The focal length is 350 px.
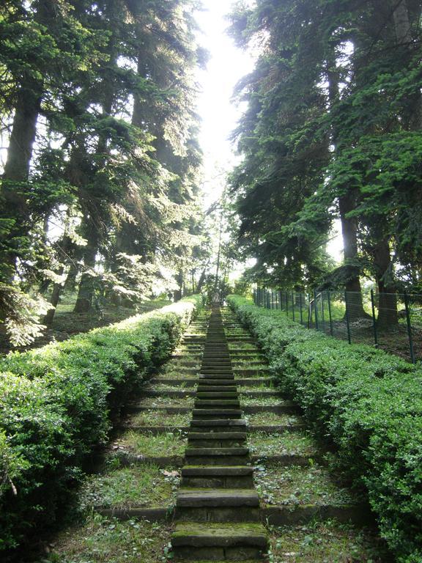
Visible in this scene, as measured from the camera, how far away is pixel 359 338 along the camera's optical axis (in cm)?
931

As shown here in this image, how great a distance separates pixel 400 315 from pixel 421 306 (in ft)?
5.35

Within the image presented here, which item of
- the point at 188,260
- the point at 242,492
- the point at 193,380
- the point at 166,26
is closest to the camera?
the point at 242,492

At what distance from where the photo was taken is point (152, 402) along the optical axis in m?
6.85

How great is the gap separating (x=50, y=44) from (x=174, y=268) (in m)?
9.93

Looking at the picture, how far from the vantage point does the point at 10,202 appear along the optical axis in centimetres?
789

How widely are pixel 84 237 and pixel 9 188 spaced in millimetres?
4612

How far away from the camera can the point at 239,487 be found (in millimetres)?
4129

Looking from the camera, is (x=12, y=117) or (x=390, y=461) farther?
(x=12, y=117)

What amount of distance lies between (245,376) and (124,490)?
4857 mm

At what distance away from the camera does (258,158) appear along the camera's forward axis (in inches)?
521

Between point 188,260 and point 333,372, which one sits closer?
point 333,372

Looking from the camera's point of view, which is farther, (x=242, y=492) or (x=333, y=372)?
(x=333, y=372)

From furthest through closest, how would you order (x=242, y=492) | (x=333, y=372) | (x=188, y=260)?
(x=188, y=260)
(x=333, y=372)
(x=242, y=492)

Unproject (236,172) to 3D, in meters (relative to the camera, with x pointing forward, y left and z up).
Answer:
(14.16, -1.03, 4.44)

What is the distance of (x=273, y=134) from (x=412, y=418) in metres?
11.2

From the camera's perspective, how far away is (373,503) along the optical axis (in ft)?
9.57

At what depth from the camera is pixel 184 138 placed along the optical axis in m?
14.3

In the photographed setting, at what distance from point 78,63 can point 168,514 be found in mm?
8556

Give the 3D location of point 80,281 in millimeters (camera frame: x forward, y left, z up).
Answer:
(11109, 4190, -12)

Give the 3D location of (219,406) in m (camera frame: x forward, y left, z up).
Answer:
(6.45, -0.16, -2.32)

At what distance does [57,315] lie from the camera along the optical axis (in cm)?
1374

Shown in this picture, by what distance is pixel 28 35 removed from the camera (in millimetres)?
6664
